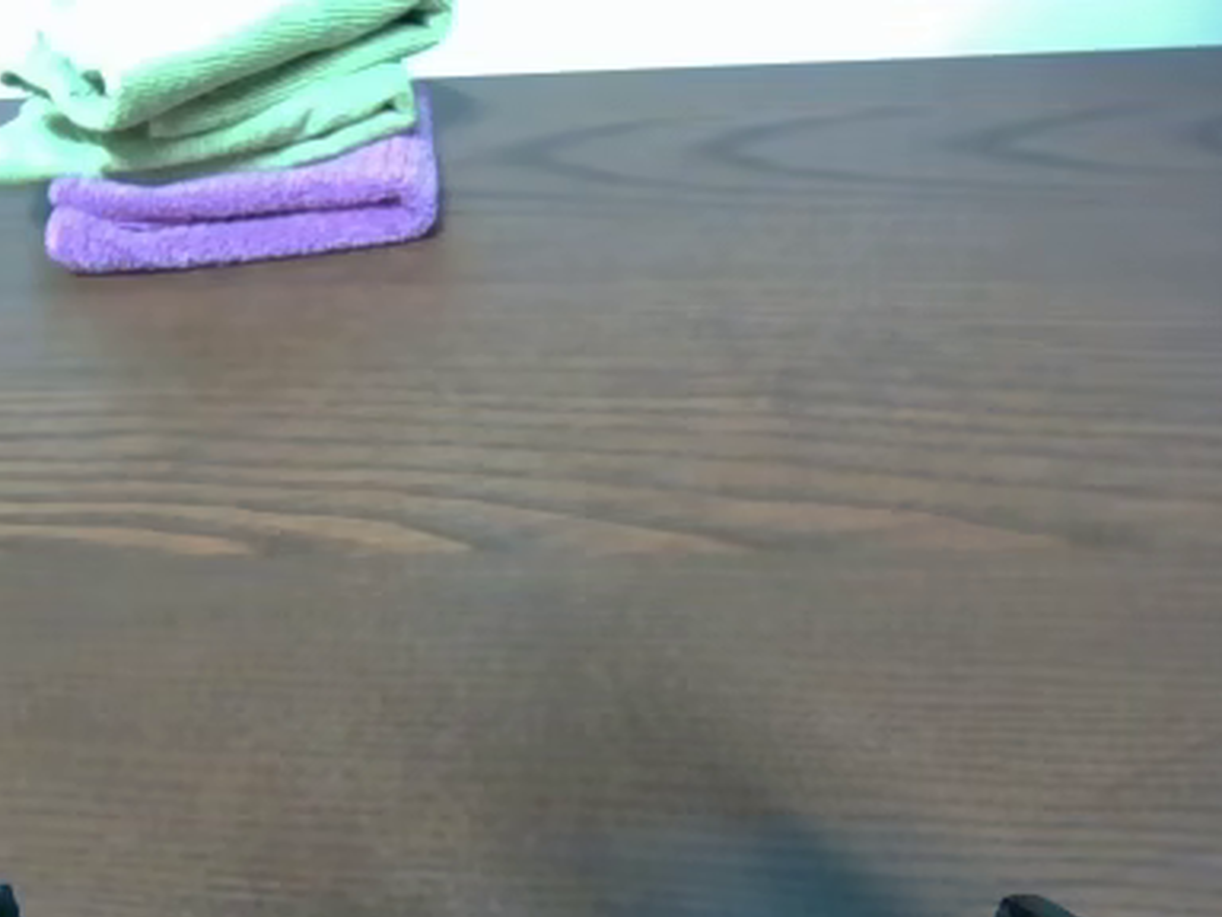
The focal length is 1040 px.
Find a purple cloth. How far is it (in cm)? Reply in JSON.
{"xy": [361, 202], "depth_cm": 40.5}
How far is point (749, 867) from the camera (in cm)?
21.5
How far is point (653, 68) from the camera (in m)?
0.53
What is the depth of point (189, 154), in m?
0.40
